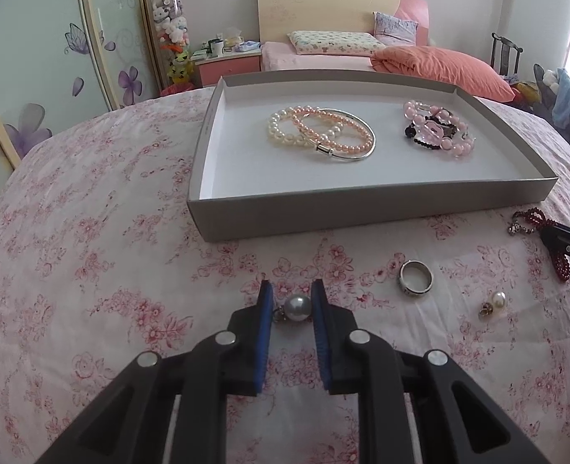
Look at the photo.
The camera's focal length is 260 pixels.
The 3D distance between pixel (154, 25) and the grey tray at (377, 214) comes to 2.16 meters.
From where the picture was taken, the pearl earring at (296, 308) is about 0.12 meters away.
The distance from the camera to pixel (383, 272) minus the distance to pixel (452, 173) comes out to -0.05 meters.
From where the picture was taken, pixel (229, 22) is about 1.48 meters away.
